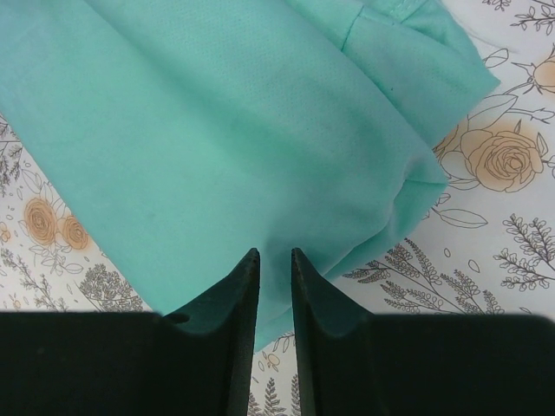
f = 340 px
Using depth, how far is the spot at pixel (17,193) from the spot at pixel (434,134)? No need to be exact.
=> My estimate is 0.32 m.
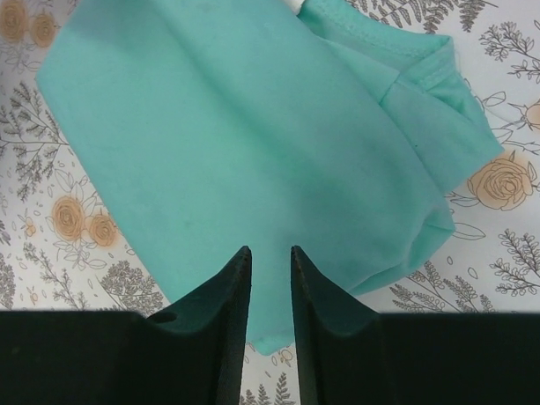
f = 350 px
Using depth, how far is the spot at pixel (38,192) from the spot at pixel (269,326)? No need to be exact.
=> My estimate is 0.25 m.
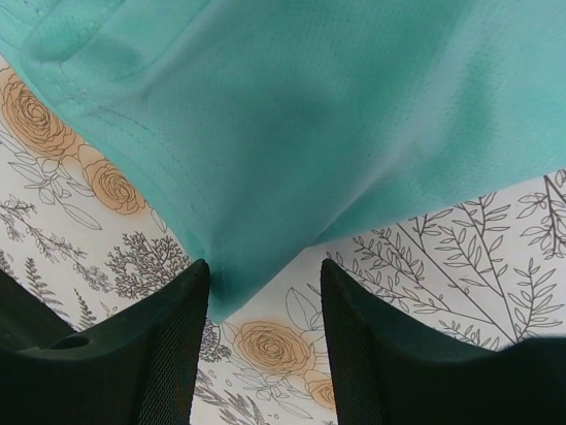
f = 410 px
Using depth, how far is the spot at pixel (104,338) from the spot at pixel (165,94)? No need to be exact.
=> My estimate is 0.07 m.
